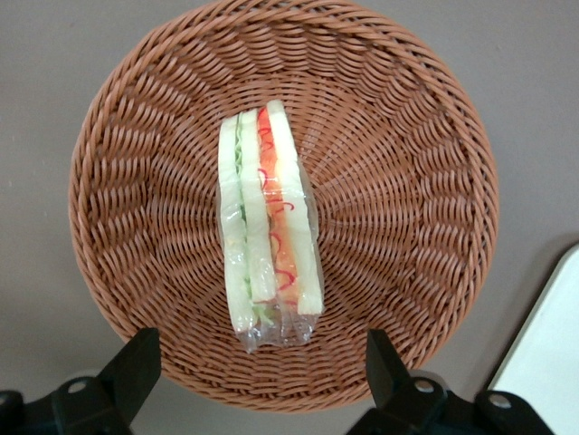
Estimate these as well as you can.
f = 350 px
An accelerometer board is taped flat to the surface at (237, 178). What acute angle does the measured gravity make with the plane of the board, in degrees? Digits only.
47

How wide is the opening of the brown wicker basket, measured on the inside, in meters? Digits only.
0.276

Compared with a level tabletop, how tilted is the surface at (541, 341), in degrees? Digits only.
1

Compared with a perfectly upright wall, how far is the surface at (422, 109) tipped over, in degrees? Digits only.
24

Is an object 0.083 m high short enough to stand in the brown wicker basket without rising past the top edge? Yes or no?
no

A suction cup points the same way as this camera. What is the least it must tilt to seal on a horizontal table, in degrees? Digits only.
12

